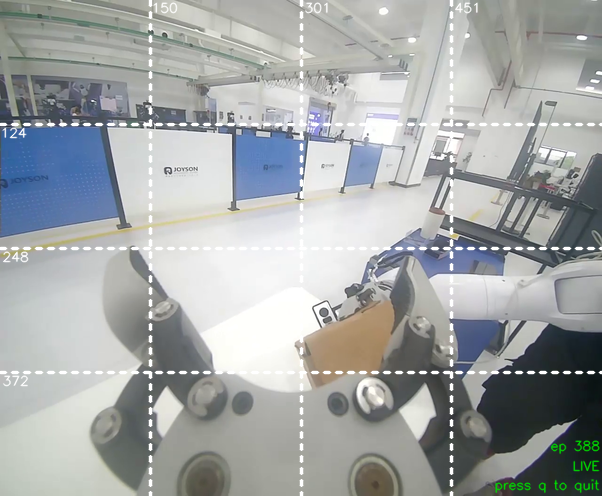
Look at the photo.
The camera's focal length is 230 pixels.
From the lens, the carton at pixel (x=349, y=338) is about 26 cm away.
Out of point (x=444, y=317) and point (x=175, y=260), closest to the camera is point (x=444, y=317).
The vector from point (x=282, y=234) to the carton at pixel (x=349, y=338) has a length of 266 cm.
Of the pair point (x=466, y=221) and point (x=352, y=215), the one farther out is point (x=352, y=215).
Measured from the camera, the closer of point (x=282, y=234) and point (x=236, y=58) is point (x=282, y=234).
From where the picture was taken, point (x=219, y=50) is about 522 cm away.
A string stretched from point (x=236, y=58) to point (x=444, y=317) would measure 727 cm.
